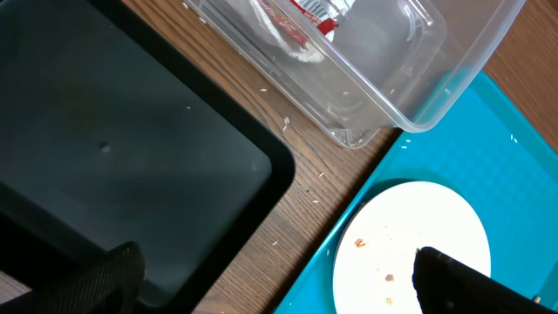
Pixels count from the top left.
How long would a straight line from the spot at (139, 107) to the spot at (164, 233) be in inches? Digits only.
=> 4.3
How much distance separates the camera from the spot at (139, 107) in inches? Digits only.
=> 9.4
Kindly provide the distance between the spot at (213, 94) and the spot at (403, 246). Answer in inches. Digits only.
=> 9.6
Compared with the spot at (164, 233), is the spot at (500, 107) farther from the camera? Reply YES or NO.
=> YES
Let me know the depth of the spot at (440, 182). Answer in inches. Digits only.
=> 12.6
Need depth of the spot at (213, 94) from the camera. Answer in inches. Digits only.
=> 9.7
Find the distance between the spot at (403, 246) and the camera. Answer in inches. Digits only.
=> 11.7
